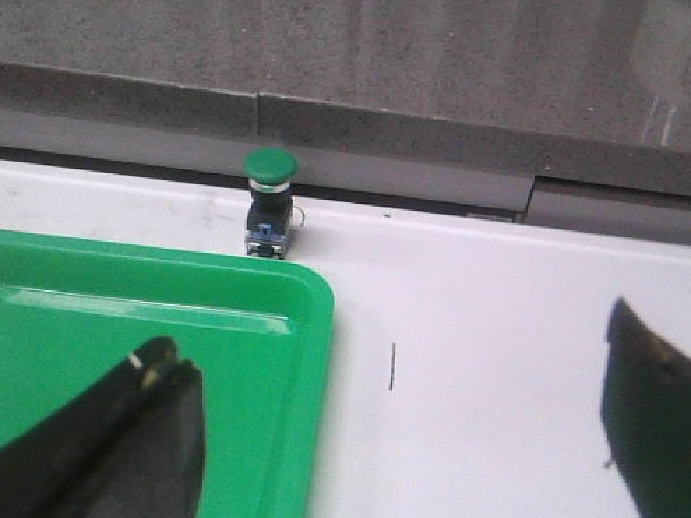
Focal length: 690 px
What would you say the width of the green cap at pixel (271, 166) is, in cm? -> 3.6
distance from camera to the green cap at pixel (271, 166), in cm? -> 48.1
